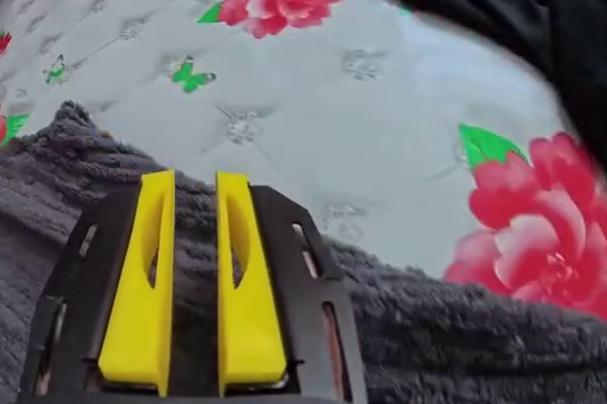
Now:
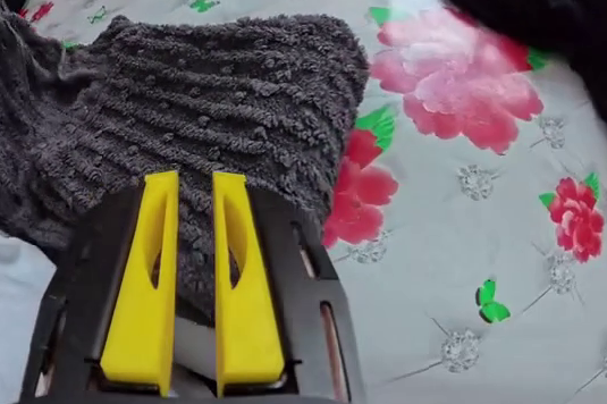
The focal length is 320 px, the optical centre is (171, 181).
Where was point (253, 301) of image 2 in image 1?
moved
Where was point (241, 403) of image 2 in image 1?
on the gripper
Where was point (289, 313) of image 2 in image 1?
on the gripper
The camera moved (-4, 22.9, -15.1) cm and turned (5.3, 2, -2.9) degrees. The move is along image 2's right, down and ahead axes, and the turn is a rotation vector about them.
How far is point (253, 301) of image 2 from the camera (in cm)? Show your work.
Match in image 1: it moved, so can't triangulate
Estimated depth ≈ 7.1 cm
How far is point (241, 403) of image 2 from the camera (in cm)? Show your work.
Match in image 1: it moves with the camera, so can't triangulate
Estimated depth ≈ 4.7 cm
